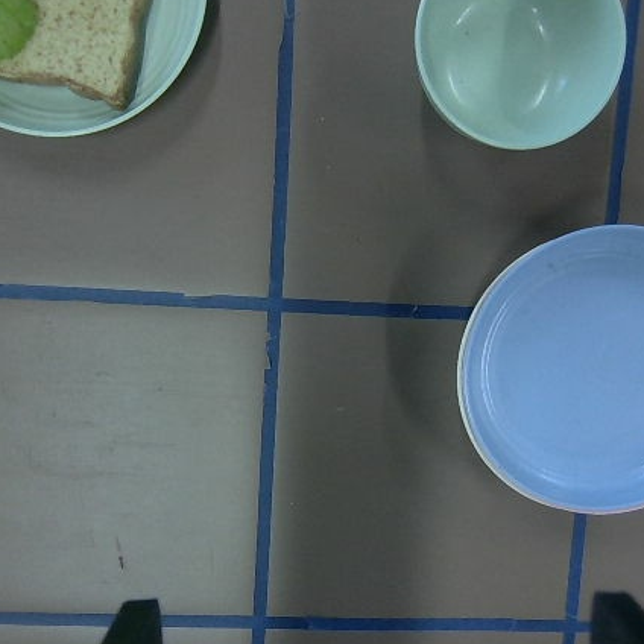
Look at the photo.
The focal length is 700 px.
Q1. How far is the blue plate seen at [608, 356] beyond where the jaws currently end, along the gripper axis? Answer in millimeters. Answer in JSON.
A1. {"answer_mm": 365}

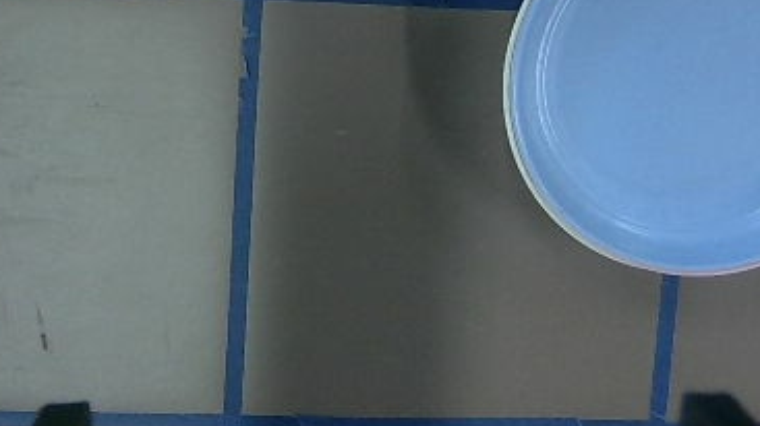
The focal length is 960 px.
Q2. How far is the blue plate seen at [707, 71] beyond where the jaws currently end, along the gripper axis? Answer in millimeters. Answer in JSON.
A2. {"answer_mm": 363}

